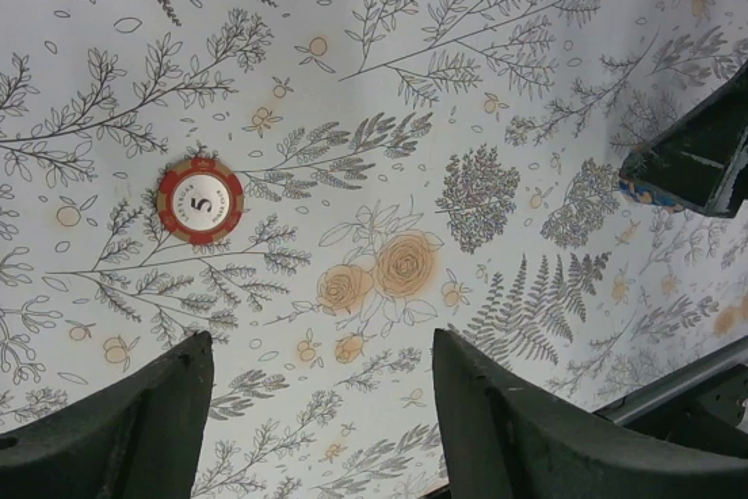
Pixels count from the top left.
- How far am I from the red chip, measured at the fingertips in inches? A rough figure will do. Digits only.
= 5
